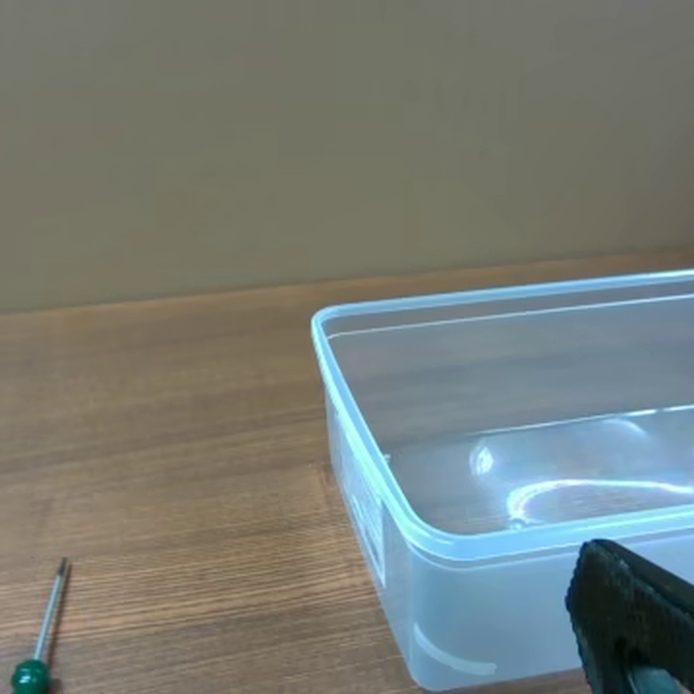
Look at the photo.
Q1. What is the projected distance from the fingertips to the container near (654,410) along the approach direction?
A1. 0.272 metres

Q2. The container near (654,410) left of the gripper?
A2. no

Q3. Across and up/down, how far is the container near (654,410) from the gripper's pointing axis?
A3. 0.241 metres right and 0.141 metres down

